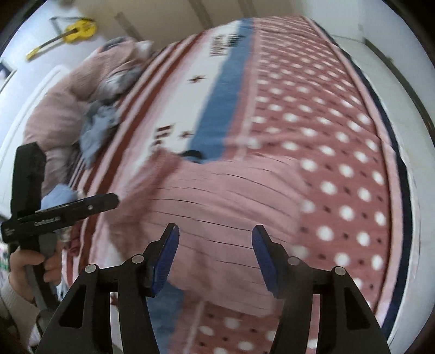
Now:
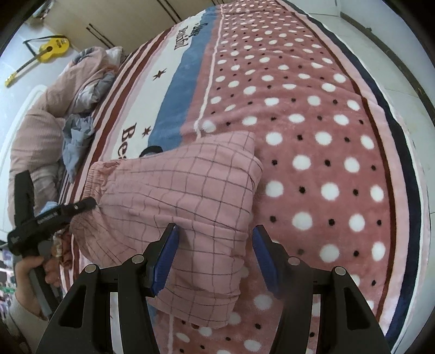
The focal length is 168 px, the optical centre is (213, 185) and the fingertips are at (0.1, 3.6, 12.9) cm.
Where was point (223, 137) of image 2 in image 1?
[273, 159]
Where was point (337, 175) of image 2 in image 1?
[353, 201]
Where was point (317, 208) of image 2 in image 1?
[336, 224]
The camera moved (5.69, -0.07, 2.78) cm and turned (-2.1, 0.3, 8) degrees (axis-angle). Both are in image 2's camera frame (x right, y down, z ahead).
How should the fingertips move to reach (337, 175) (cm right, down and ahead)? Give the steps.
Same point in image 1: (353, 201)
Lens distortion: too large to triangulate
Depth ≈ 13.5 cm
Right of the camera ≈ 12.5 cm
Down from the camera ≈ -0.9 cm
Offset = (right, down, depth) − fingertips = (12.5, -0.9, 13.5) − (0.1, 3.6, 12.9) = (12.4, -4.5, 0.6) cm
Between the fingers? no
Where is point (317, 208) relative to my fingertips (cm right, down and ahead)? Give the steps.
Same point in image 1: (336, 224)
Lens distortion: too large to triangulate
Depth ≈ 13.6 cm
Right of the camera ≈ 9.9 cm
Down from the camera ≈ 2.2 cm
Offset = (right, down, depth) − fingertips = (9.9, 2.2, 13.6) − (0.1, 3.6, 12.9) = (9.8, -1.4, 0.7) cm
Between the fingers? no
